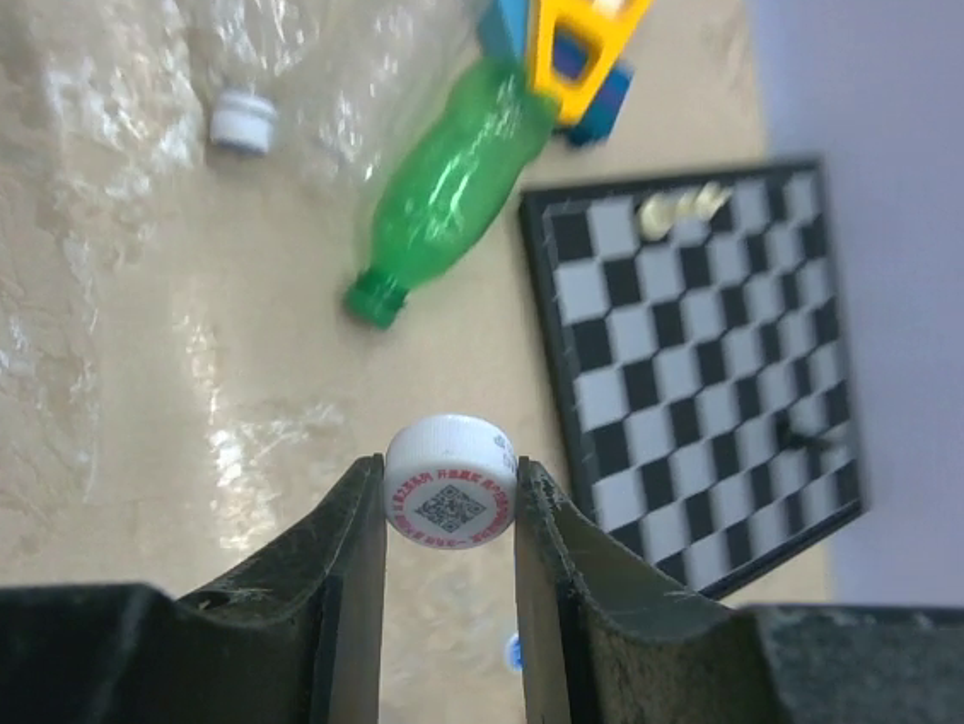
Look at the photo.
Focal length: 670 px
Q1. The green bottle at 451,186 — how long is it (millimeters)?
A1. 158

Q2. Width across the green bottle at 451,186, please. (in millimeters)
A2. 56

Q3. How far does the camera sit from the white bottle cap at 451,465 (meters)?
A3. 0.132

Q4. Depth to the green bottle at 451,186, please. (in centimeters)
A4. 35.2

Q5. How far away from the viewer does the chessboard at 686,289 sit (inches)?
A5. 18.8

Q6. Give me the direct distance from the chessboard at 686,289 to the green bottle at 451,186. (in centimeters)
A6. 21.1

